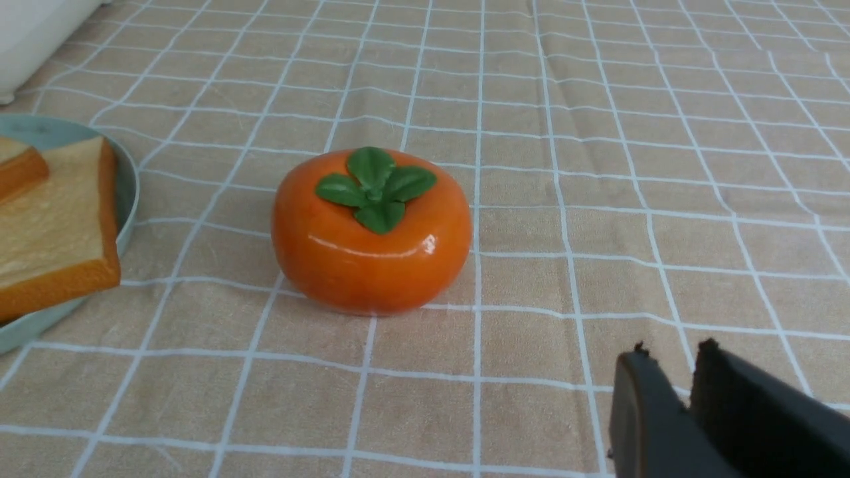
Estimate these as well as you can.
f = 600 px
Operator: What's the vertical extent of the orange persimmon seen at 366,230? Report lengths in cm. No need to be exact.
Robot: 6
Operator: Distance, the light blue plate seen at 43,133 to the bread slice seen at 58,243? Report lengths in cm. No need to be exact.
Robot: 14
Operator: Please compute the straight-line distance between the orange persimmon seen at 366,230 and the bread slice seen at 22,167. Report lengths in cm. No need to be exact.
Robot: 17
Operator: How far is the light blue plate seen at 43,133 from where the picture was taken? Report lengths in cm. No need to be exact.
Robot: 35
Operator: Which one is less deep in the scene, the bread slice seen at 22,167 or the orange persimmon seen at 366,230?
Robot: orange persimmon
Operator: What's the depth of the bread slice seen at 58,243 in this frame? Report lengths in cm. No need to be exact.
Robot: 25
